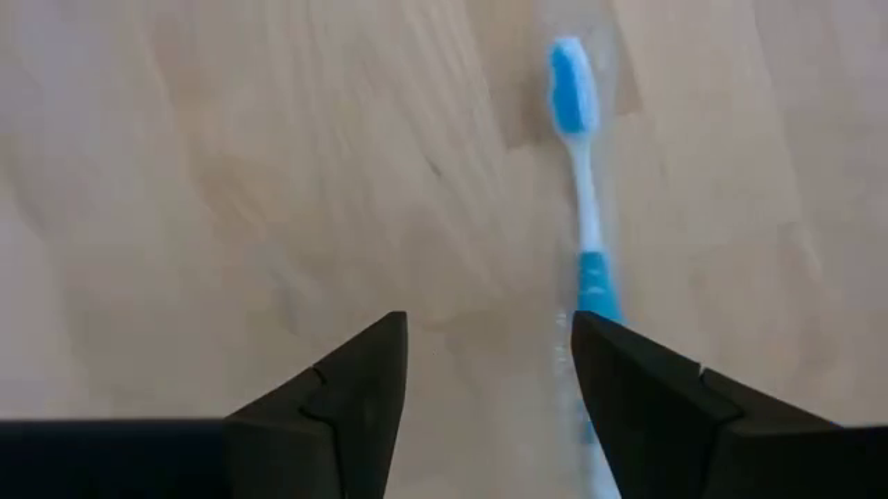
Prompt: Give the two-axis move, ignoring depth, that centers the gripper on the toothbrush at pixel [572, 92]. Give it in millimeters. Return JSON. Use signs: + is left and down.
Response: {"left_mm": -29, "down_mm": -53}

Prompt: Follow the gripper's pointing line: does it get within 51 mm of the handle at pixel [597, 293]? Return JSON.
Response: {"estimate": true}

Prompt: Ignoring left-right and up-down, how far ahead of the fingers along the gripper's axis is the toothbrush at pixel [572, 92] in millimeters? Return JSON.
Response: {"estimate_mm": 54}

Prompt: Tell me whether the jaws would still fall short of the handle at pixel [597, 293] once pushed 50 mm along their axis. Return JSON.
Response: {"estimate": false}

